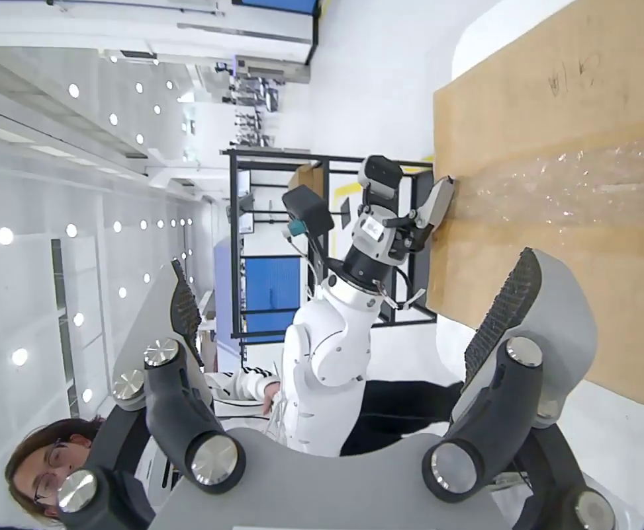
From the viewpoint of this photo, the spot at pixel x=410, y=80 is 1.857 m away.
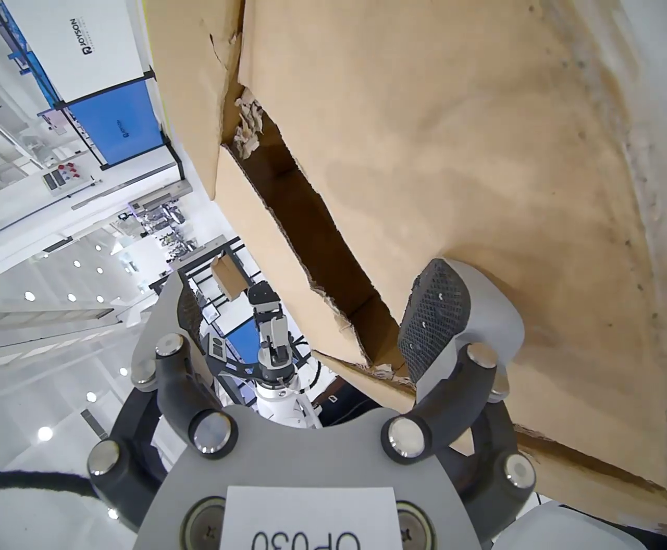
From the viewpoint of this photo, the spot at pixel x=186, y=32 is 0.129 m away.
